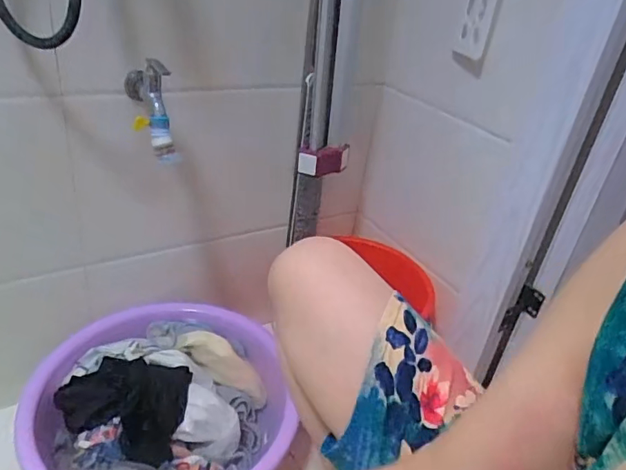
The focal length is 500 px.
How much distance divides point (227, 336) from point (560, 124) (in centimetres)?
65.9

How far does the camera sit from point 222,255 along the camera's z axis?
3.305ft

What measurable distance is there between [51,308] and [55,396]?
17.3cm

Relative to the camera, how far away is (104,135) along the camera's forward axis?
0.759 metres

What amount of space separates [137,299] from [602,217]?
0.832 metres

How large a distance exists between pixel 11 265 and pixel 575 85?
88.9cm

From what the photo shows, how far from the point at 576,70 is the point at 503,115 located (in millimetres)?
112

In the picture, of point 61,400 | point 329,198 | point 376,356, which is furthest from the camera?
point 329,198

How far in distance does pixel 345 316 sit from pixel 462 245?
44.4 cm

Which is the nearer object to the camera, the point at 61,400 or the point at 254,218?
the point at 61,400

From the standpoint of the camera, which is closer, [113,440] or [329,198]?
[113,440]

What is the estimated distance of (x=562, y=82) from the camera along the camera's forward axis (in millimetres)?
692

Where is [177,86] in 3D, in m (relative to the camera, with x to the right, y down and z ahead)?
(-0.215, -0.237, 0.792)

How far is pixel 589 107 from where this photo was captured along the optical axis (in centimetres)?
70.7

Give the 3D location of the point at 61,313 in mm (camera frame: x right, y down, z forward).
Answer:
(-451, 141, 895)

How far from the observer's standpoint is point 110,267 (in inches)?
35.28

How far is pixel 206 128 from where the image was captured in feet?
2.964

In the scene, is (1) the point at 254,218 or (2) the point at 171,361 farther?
(1) the point at 254,218

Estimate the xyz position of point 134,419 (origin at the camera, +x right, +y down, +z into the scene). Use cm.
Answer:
(-26.7, 27.6, 74.6)

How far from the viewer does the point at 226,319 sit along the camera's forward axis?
949 mm

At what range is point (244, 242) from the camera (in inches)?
40.09

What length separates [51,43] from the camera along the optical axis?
0.589 m

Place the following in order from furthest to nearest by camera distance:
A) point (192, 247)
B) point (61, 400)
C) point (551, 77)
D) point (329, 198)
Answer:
1. point (329, 198)
2. point (192, 247)
3. point (61, 400)
4. point (551, 77)
